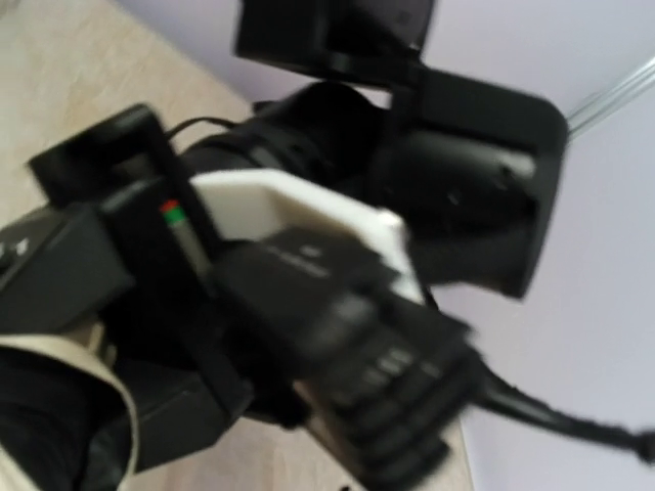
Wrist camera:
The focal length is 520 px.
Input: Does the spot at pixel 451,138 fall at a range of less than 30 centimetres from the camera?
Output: Yes
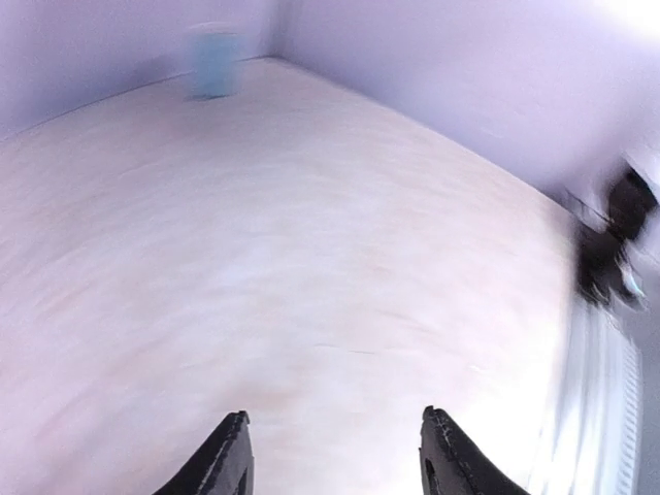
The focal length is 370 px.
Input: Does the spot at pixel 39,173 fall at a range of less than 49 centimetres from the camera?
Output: Yes
